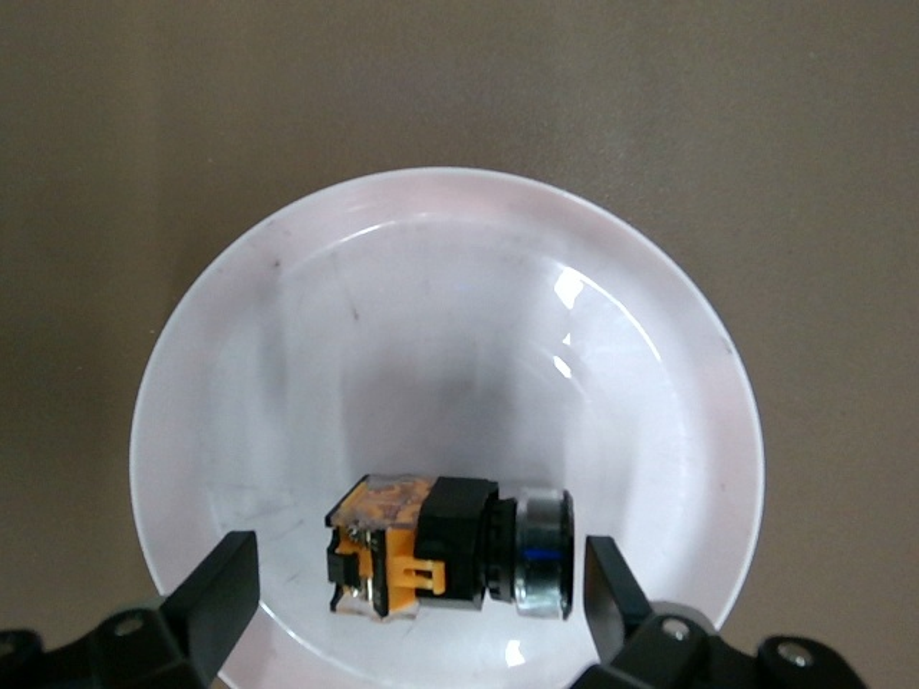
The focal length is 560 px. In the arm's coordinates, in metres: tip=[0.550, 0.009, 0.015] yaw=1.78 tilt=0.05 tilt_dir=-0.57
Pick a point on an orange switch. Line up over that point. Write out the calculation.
Orange switch: at (447, 560)
Where the gripper would land: (426, 549)
Error right in the picture ≈ 0.007 m
Error up in the picture ≈ 0.006 m
Picture right, in the arm's axes = (cos(yaw), sin(yaw)) = (cos(1.78), sin(1.78)) = (-0.208, 0.978)
Picture up, in the arm's axes = (-sin(yaw), cos(yaw)) = (-0.978, -0.208)
Move = error right * picture right + error up * picture up = 0.007 * (-0.208, 0.978) + 0.006 * (-0.978, -0.208) = (-0.007, 0.006) m
Goal = tip + move = (0.550, 0.009) + (-0.007, 0.006) = (0.543, 0.015) m
Length of the move = sqrt((-0.007)^2 + 0.006^2) = 0.009 m
Lined up before moving (within 0.02 m)? 0.009 < 0.02, so yes
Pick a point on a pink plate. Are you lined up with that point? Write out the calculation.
Pink plate: at (431, 330)
Where the gripper would land: (426, 549)
Error right in the picture ≈ 0.002 m
Error up in the picture ≈ 0.062 m
Picture right, in the arm's axes = (cos(yaw), sin(yaw)) = (cos(1.78), sin(1.78)) = (-0.208, 0.978)
Picture up, in the arm's axes = (-sin(yaw), cos(yaw)) = (-0.978, -0.208)
Move = error right * picture right + error up * picture up = 0.002 * (-0.208, 0.978) + 0.062 * (-0.978, -0.208) = (-0.061, -0.011) m
Goal = tip + move = (0.550, 0.009) + (-0.061, -0.011) = (0.489, -0.002) m
Length of the move = sqrt((-0.061)^2 + (-0.011)^2) = 0.062 m
Lined up (within 0.02 m)? 0.062 >= 0.02, so no
